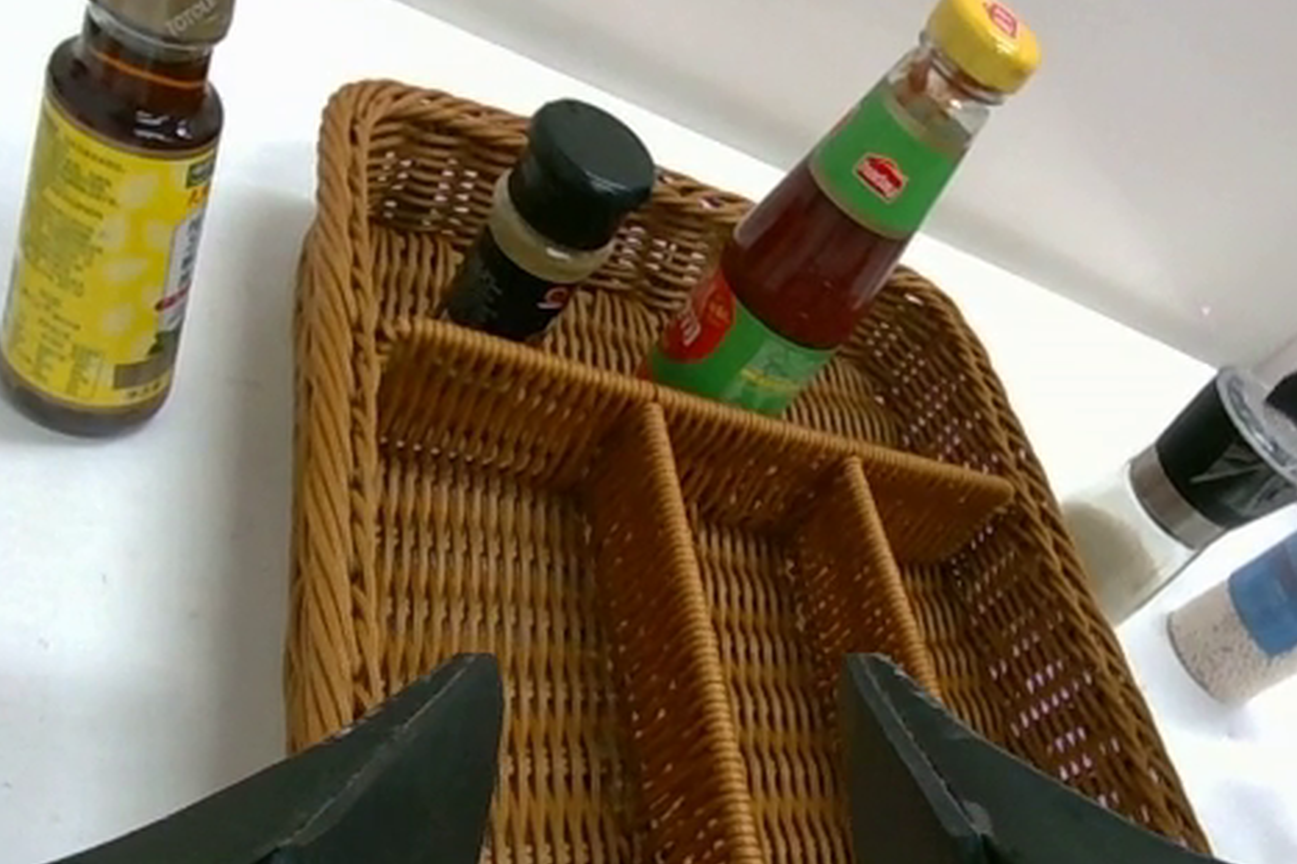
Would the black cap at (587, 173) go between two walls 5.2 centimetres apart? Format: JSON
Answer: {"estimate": true}
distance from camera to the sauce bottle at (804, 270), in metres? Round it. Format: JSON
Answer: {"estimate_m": 0.34}
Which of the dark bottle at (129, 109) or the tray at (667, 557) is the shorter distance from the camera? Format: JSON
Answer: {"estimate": "dark bottle"}
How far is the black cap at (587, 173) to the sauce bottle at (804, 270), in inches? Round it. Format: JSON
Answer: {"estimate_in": 3}
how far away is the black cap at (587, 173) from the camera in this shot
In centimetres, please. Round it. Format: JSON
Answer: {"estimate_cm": 31}
